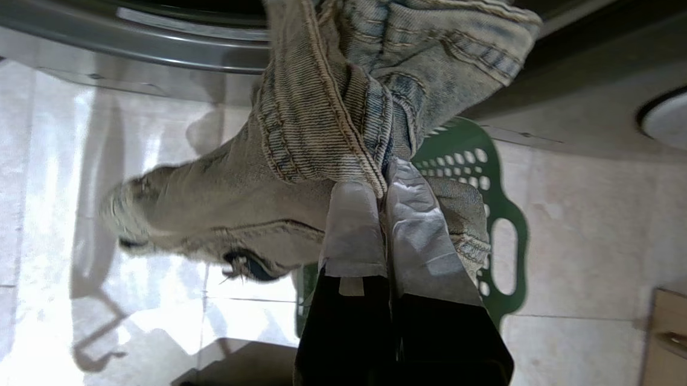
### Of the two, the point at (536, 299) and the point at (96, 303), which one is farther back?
the point at (536, 299)

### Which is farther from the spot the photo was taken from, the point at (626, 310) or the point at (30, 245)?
the point at (626, 310)

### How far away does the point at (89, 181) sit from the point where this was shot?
about 0.730 m

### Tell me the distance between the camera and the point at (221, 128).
about 0.763 m

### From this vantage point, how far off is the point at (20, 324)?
about 0.723 m

